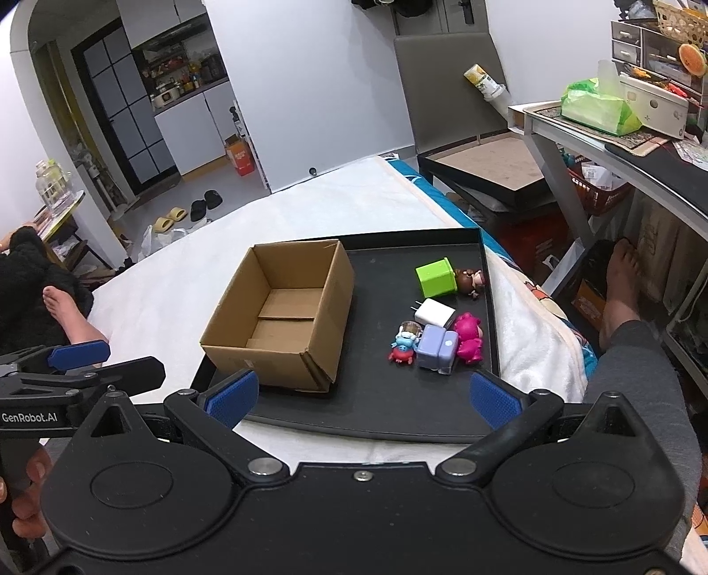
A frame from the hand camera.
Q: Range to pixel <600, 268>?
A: 25.5 in
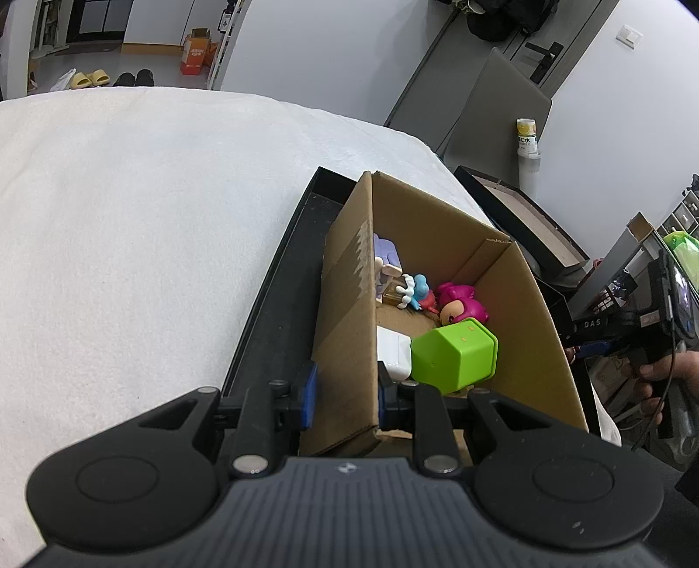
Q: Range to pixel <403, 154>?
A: 22.6 in
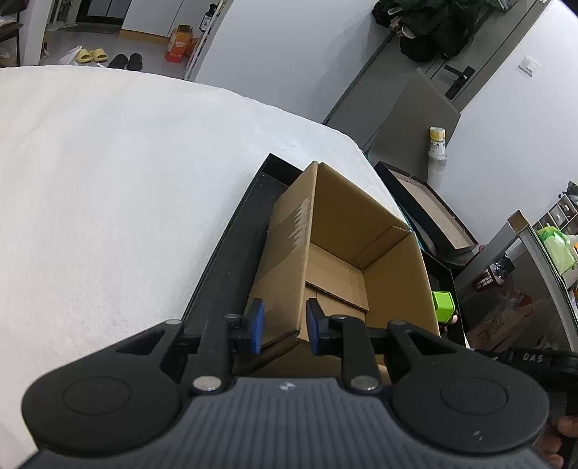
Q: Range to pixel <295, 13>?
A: 40.8 in
